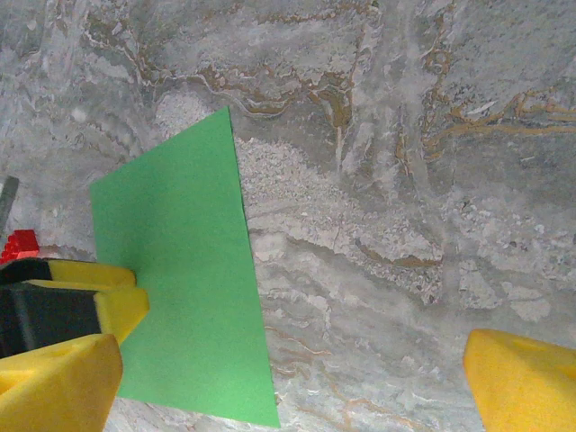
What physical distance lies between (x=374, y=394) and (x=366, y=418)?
0.013m

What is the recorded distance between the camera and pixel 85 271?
271mm

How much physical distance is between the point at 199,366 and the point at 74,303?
0.098 metres

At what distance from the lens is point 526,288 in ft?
0.426

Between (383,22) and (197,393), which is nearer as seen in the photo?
(383,22)

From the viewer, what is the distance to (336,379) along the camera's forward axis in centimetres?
17.8

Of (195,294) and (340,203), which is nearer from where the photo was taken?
(340,203)

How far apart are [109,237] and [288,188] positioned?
20.4cm

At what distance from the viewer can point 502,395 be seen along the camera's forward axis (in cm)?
7.9

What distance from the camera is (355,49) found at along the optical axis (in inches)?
6.70

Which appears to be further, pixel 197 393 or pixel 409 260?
pixel 197 393

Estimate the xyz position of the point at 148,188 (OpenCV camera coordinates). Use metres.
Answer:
(-0.112, -0.022, 0.277)

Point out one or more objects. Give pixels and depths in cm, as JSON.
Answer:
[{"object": "sheet", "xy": [181, 298], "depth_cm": 25.3}]

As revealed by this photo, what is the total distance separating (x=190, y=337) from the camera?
24.8cm

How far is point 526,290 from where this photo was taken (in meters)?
0.130

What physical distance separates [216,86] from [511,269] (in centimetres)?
19.5

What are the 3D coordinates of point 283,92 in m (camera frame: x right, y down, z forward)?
(-0.003, -0.070, 0.197)

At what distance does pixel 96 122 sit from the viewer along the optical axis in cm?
32.8
